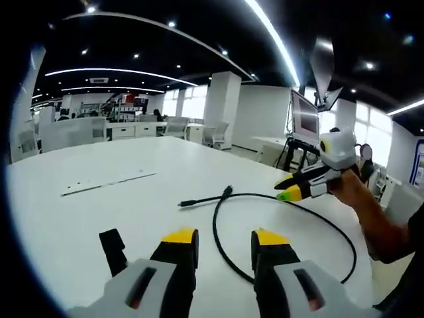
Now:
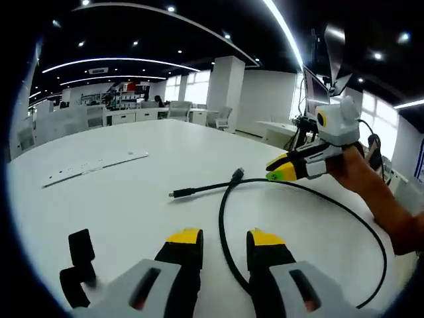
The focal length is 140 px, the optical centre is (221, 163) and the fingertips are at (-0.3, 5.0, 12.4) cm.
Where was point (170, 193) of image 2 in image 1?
[178, 204]
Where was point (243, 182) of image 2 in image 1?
[232, 196]
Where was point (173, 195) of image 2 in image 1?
[180, 205]
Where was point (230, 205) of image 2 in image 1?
[222, 213]
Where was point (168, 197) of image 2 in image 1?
[177, 207]
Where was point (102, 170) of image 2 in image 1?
[118, 184]
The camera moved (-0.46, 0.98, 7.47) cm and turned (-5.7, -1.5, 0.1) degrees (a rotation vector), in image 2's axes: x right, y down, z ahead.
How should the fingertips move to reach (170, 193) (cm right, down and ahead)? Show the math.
Same point in image 1: (178, 204)
Lens distortion: small
With the camera's turn undone = (178, 204) rotated by (5.7, 1.5, -0.1) degrees = (183, 189)
Disparity in x = 183 − 170 = 13 px
Pixels from centre = 183 − 221 = -38 px
Depth = (focal length × move right − pixels from centre × move ahead) / disparity = (140 × (-0.46) − (-38) × 7.47) / 13 = (-64.4 − (-283.86)) / 13 = 219.46 / 13 = 16.9 cm
Right of the camera ≈ -6.6 cm
Down from the camera ≈ 4.0 cm
From the fingertips = (right, down, depth) − fingertips = (-6.6, 4.0, 16.9) − (-0.3, 5.0, 12.4) = (-6.3, -1.0, 4.5) cm
Would closing now pinch that exact spot? no
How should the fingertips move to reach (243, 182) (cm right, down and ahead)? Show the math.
Same point in image 1: (232, 196)
Lens distortion: small
With the camera's turn undone = (232, 196) rotated by (5.7, 1.5, -0.1) degrees = (236, 182)
Disparity in x = 236 − 243 = -7 px, too small to triangulate
Depth by eye ≈ 22.8 cm
Right of the camera = (x − centre x) × depth / focal length = (243 − 221) × 22.8 / 140 = 3.6 cm
Down from the camera = (y − centre y) × depth / focal length = (182 − 163) × 22.8 / 140 = 3.1 cm
From the fingertips = (right, down, depth) − fingertips = (3.6, 3.1, 22.8) − (-0.3, 5.0, 12.4) = (3.9, -1.9, 10.4) cm
Would closing now pinch that exact spot? no
